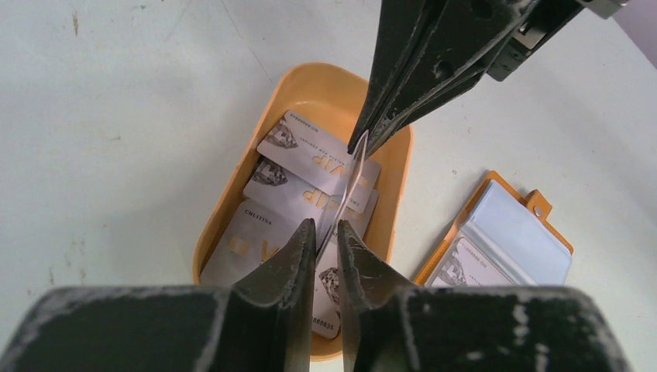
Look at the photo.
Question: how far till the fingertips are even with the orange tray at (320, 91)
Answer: 14.2 cm.

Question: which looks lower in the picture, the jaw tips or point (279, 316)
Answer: Point (279, 316).

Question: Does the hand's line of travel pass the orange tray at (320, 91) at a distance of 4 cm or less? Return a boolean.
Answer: true

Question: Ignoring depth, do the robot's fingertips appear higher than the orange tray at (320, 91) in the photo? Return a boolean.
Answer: False.

